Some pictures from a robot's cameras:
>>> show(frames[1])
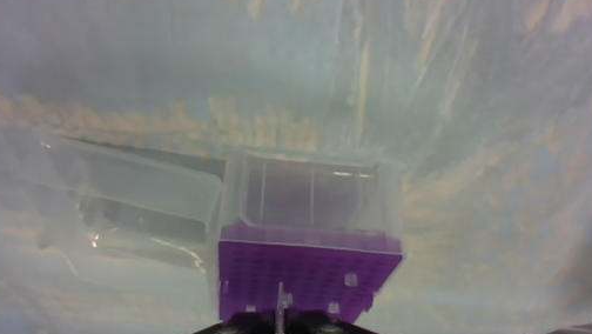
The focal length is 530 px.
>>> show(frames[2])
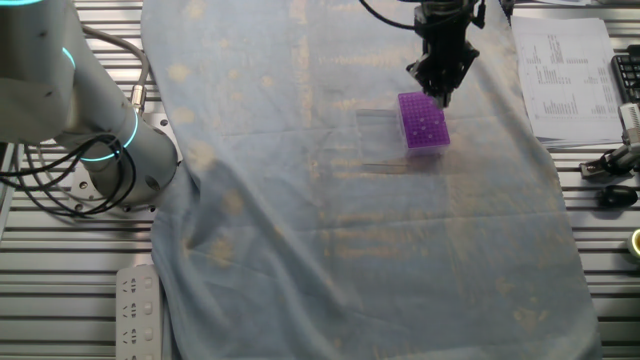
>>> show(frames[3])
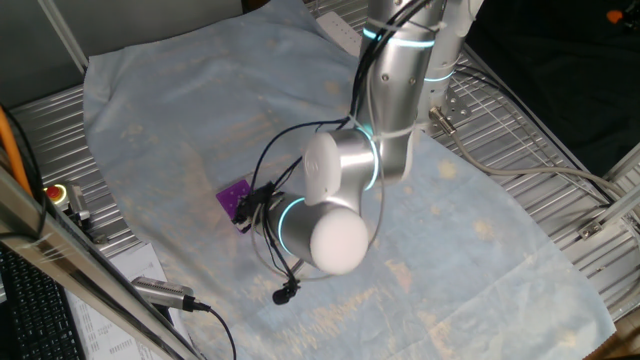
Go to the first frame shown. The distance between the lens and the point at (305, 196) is 236 mm.
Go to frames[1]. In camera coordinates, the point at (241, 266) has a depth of 240 mm.
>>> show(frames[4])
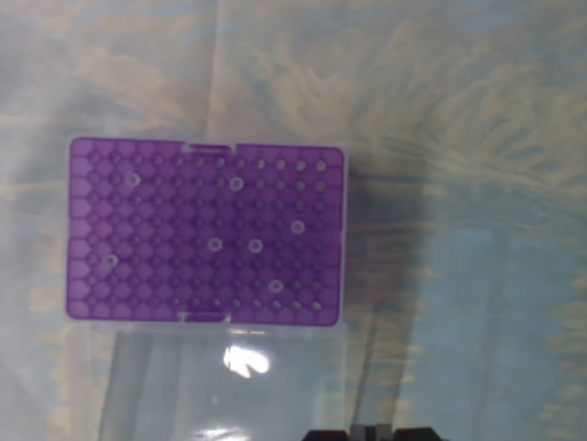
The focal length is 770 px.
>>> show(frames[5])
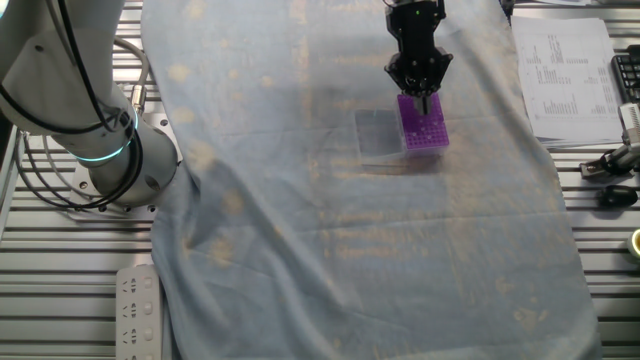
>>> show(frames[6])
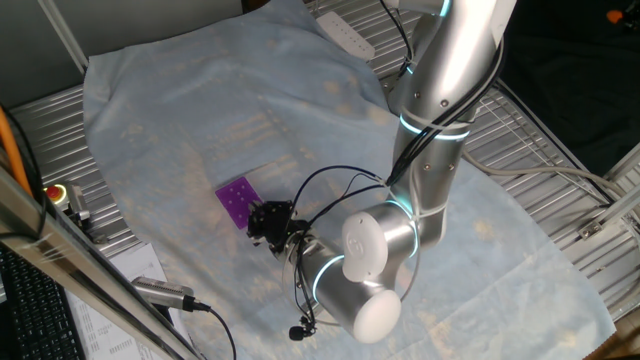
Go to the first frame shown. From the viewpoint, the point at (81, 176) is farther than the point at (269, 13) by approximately 92 mm.
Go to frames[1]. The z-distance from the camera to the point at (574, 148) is 233 mm.
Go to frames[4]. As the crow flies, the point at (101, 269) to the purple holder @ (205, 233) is 48 mm.
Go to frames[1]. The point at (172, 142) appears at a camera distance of 236 mm.
